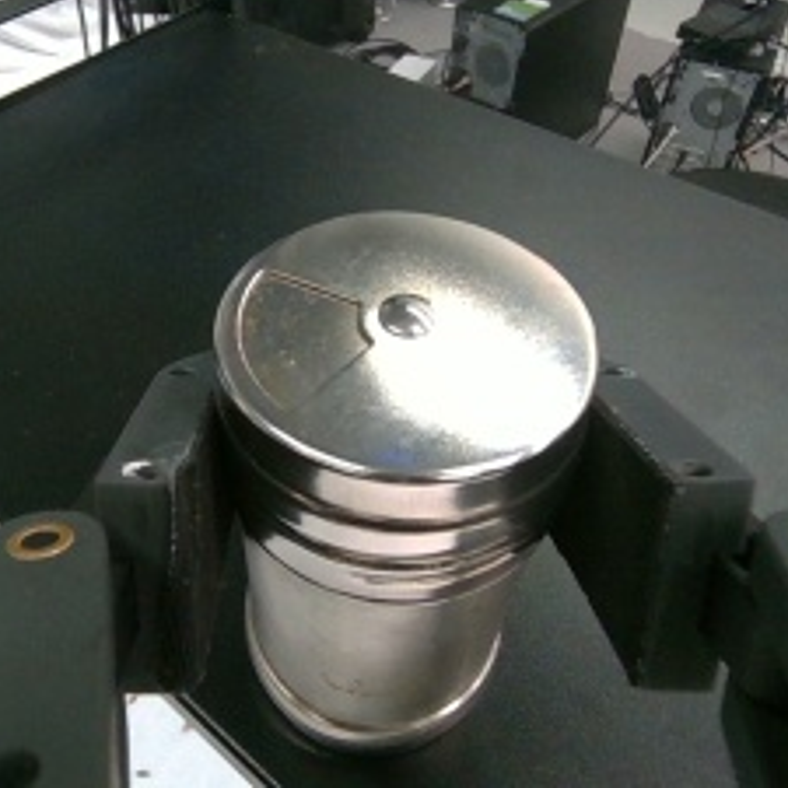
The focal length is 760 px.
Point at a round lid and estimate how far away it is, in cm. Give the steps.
Position in the image: (408, 341)
Opposite edges: (218, 346), (593, 346)
Size in pixels = 593 - 218 = 375 px
Real size ≈ 3.5 cm
Depth = focal length · real size / size in pixels = 760 · 3.5 / 375 = 7.1 cm
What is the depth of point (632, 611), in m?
0.077
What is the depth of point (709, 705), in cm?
12.8
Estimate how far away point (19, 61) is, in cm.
170.2
